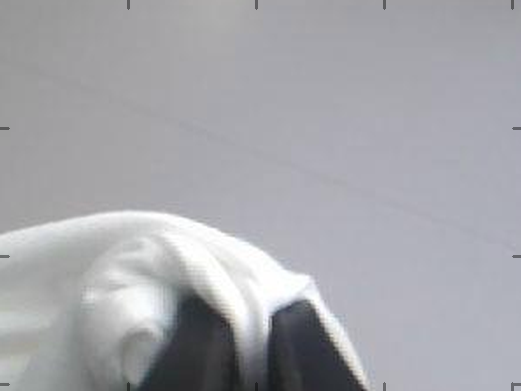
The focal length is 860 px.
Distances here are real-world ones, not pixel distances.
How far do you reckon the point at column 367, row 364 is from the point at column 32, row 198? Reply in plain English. ~0.88m
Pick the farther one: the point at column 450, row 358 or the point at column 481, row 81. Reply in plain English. The point at column 481, row 81, I'd say.
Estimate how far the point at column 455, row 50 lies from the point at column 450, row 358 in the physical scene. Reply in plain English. Roughly 1.79m in a straight line.
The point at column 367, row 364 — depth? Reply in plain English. The point at column 367, row 364 sits about 1.96m away.
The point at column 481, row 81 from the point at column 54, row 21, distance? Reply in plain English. They're about 1.62m apart.
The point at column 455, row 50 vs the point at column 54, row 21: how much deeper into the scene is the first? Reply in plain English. Estimated 0.67m.
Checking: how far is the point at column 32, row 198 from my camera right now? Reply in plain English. Close to 2.09m.
